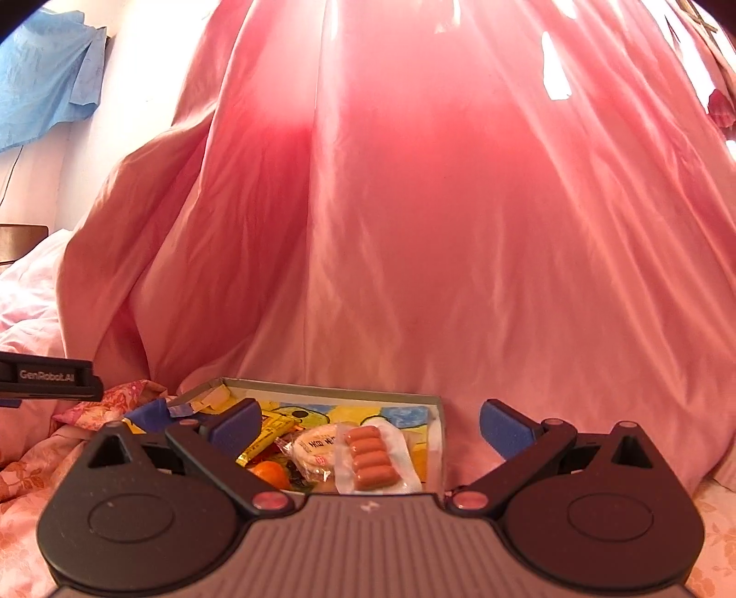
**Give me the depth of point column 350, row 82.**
16.6 inches

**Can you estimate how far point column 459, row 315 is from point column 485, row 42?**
20.7 inches

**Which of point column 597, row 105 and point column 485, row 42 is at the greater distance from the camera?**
point column 485, row 42

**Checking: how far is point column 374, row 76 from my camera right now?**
16.9 inches

